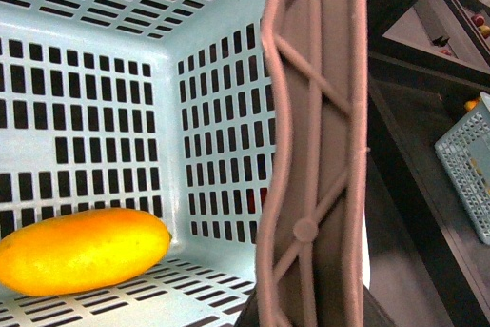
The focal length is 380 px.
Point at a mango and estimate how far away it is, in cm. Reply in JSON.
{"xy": [85, 251], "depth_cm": 25.1}
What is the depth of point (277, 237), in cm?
7.2
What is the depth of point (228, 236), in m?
0.32
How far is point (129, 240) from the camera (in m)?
0.27
